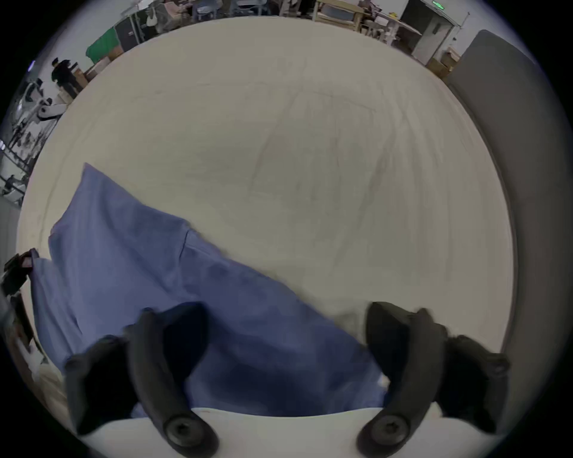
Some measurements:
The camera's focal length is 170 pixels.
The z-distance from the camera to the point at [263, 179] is 0.101 m.
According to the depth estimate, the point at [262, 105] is 0.114 m from the camera.
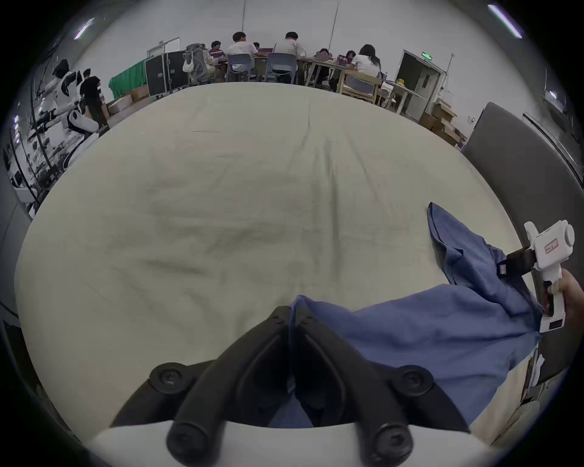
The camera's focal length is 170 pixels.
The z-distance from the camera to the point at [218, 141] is 0.257 m.
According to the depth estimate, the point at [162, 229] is 0.151 m from the camera.
